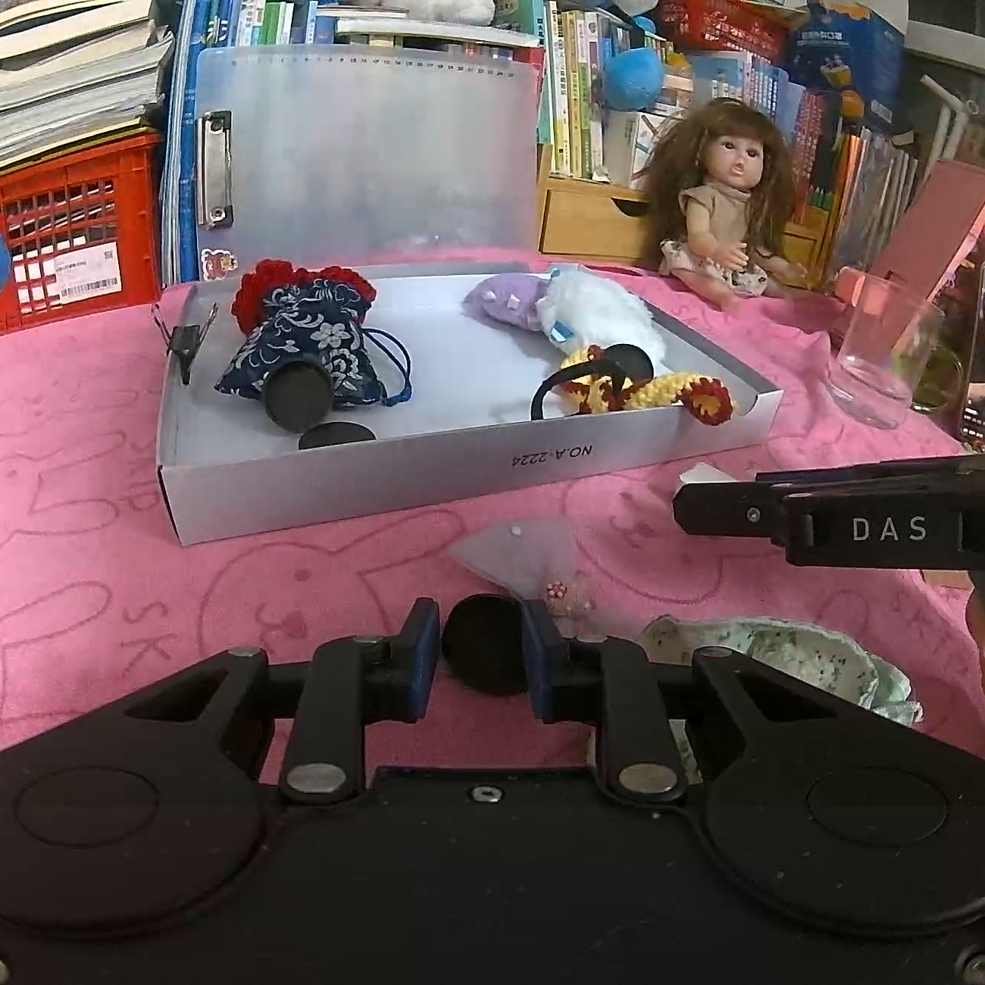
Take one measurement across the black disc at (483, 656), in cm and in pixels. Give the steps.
Actual size: about 3.0 cm
Opposite edges: (479, 594), (486, 694)
Size in pixels = sqrt((486 - 479)^2 + (694 - 594)^2) = 100 px
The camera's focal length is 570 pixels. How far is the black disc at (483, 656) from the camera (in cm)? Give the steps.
Distance from the camera = focal length * actual size / size in pixels = 570 * 3.0 / 100 = 17.1 cm
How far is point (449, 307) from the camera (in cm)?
39.6
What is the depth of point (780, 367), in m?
0.412
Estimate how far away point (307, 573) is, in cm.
18.6
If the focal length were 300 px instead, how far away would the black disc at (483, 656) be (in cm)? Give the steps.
Distance from the camera = focal length * actual size / size in pixels = 300 * 3.0 / 100 = 9.0 cm
